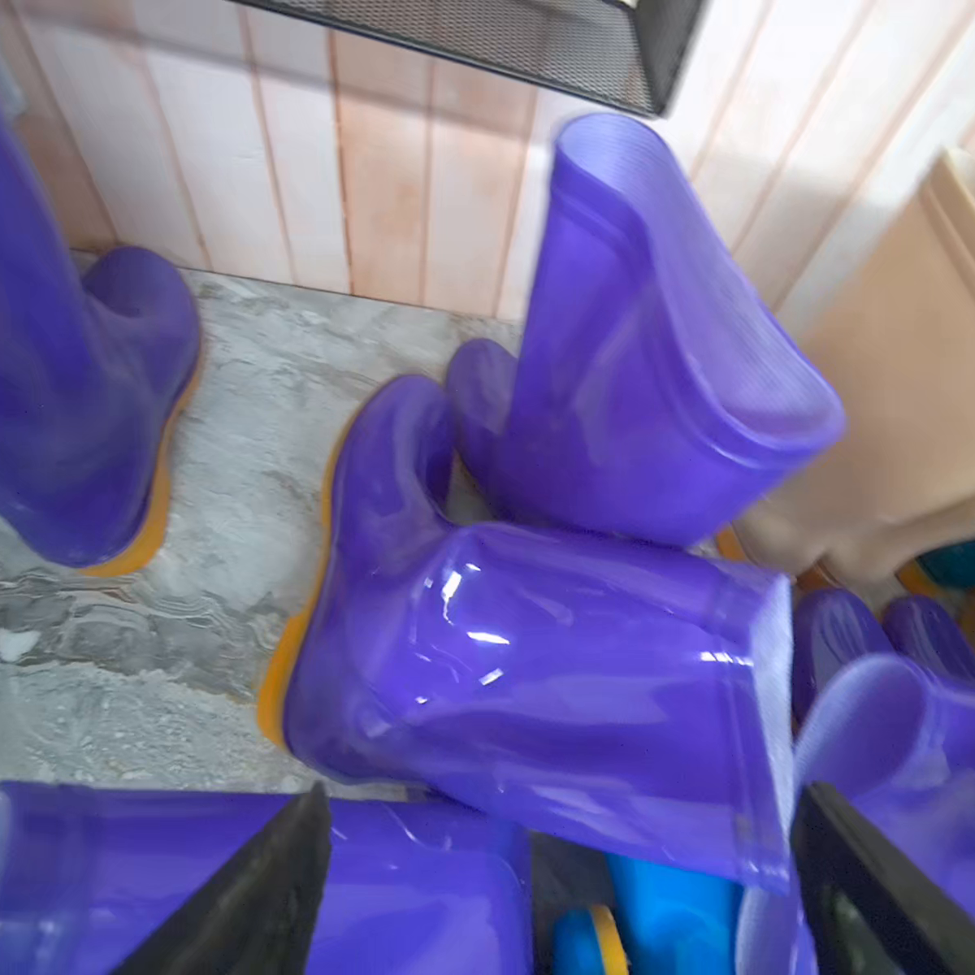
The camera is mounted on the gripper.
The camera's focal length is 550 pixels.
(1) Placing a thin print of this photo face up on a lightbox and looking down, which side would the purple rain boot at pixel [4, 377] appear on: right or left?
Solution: left
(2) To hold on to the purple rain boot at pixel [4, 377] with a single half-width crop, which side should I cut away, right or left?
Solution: right
